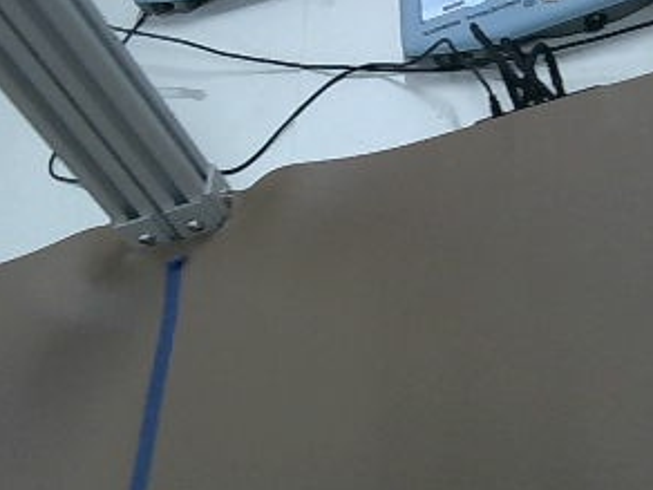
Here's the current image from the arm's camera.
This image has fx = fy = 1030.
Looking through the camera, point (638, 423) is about 425 millimetres away.
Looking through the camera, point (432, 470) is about 454 millimetres away.
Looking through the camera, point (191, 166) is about 593 millimetres away.
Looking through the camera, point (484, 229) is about 534 millimetres away.
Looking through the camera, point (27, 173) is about 972 millimetres away.
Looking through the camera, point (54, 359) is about 610 millimetres away.
